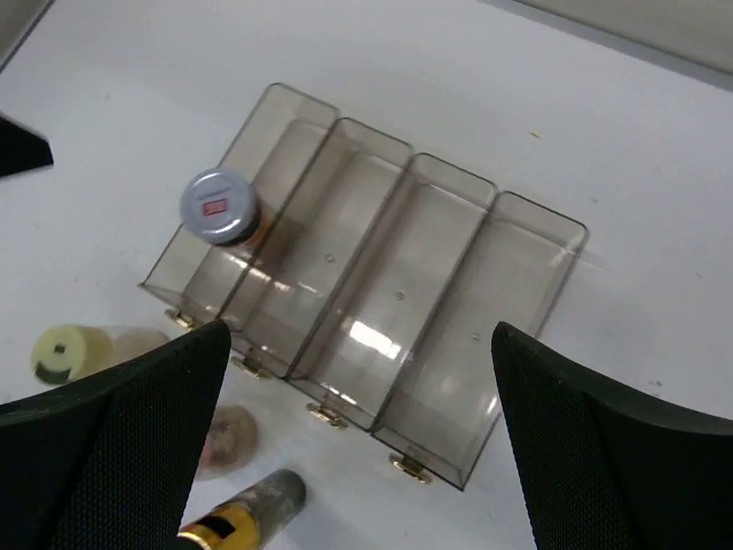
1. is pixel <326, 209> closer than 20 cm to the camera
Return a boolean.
false
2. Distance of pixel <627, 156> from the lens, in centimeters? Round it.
43 cm
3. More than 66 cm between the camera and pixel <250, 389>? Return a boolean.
false
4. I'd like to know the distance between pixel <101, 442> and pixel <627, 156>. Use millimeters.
472 mm
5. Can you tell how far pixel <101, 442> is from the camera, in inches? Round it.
3 in
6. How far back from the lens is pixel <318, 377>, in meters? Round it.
0.42 m
